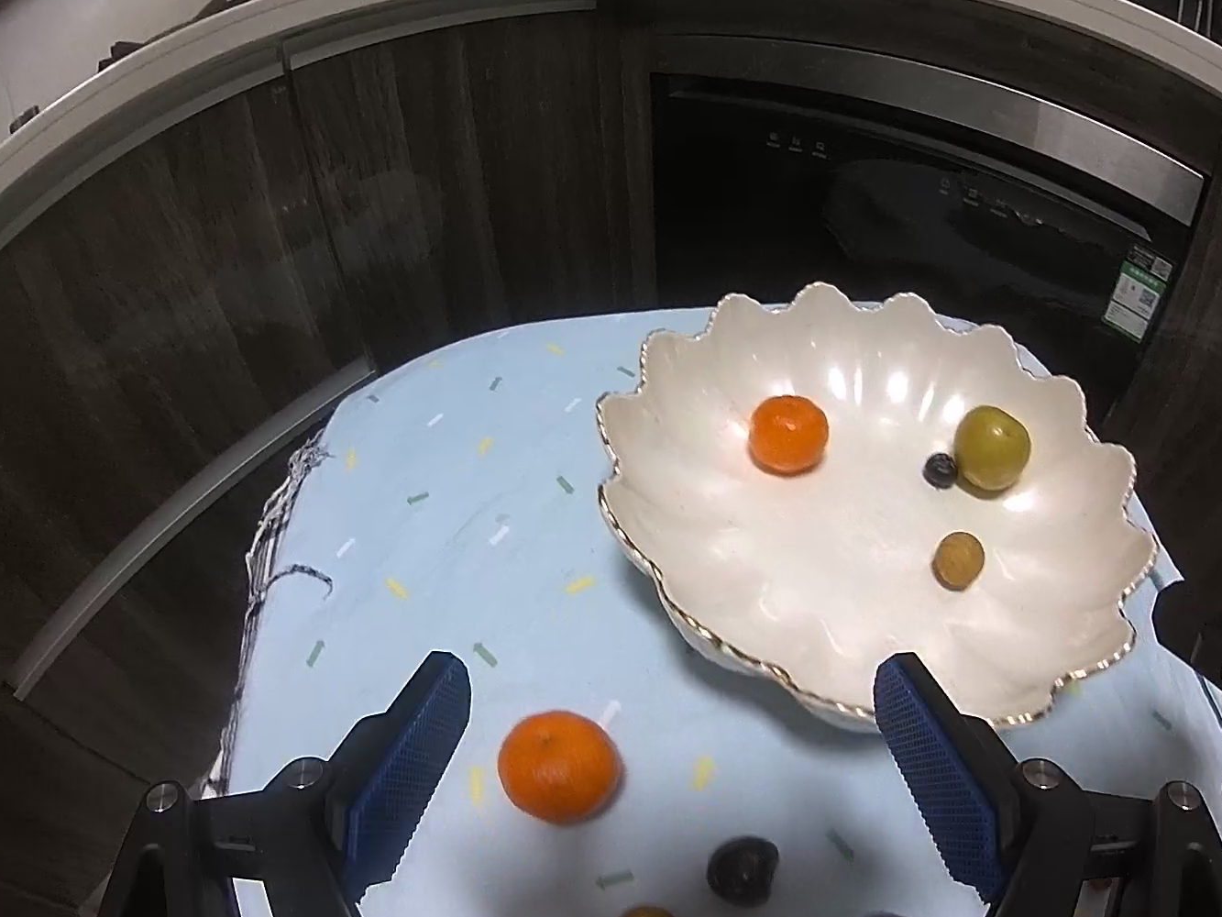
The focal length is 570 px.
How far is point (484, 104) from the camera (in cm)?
44.1
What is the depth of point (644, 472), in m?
0.276
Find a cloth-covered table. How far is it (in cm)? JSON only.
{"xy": [459, 506], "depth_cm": 31.1}
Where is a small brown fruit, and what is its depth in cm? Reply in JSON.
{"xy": [958, 560], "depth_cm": 25.1}
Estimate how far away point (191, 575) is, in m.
0.433
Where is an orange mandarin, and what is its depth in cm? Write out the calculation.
Pixel: (787, 434)
Edges: (783, 476), (792, 395)
Size in pixels = √((792 - 783)² + (476 - 395)²) = 81 px
Actual size ≈ 4.5 cm
Depth = focal length · actual size / size in pixels = 570 · 4.5 / 81 = 31.7 cm
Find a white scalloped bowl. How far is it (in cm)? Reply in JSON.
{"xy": [824, 615], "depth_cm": 25.7}
